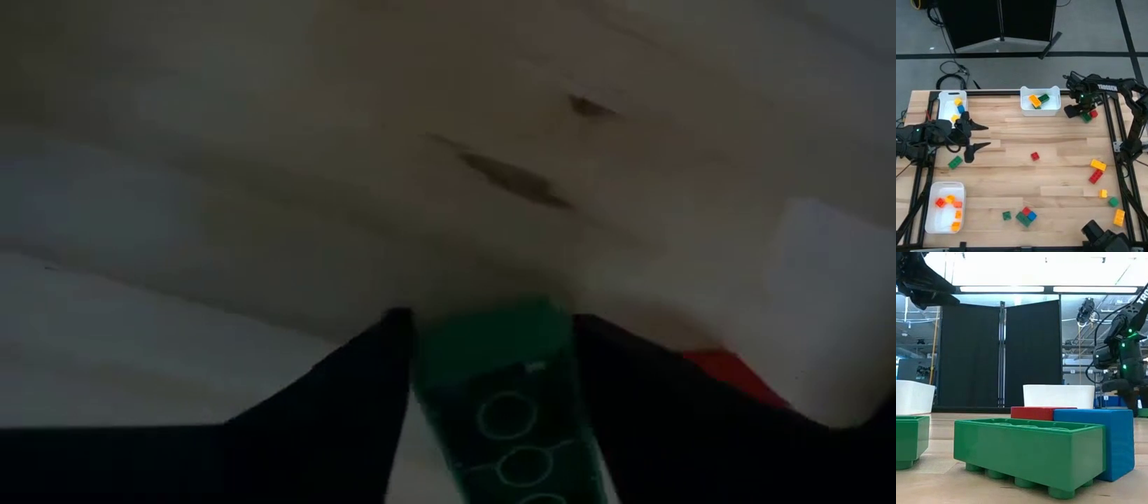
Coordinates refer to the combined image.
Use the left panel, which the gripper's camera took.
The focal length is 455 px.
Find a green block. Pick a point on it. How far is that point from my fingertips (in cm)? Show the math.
Where the fingertips would meet: at (497, 330), depth: about 10.9 cm
Green block: at (507, 399), depth: about 9.1 cm
Ahead = object depth - fingertip depth = 9.1 - 10.9 = -1.8 cm
Right of the fingertips: about 0.0 cm
Down from the fingertips: about 1.1 cm
Straight-line distance = sqrt(ahead^2 + right^2 + down^2) = sqrt((-1.8)^2 + 0.0^2 + 1.1^2) = 2.1 cm
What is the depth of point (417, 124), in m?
0.09
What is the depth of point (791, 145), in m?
0.10
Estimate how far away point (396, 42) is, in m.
0.08
